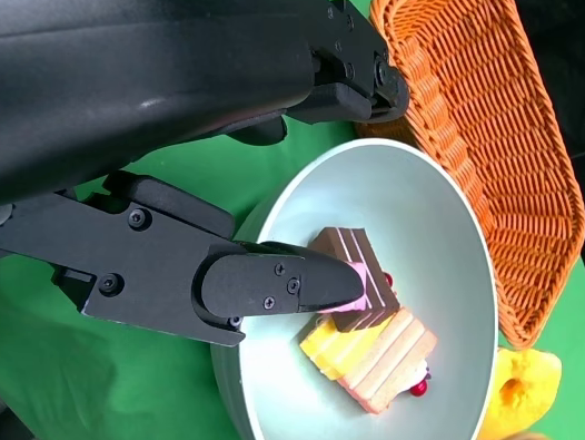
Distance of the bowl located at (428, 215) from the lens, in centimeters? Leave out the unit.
30.4

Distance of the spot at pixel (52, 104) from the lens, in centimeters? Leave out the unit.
6.5

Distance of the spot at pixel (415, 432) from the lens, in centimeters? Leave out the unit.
29.1

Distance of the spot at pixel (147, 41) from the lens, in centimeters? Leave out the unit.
7.3

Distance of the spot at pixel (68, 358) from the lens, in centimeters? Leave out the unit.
23.1

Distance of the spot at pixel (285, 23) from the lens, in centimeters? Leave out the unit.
9.5

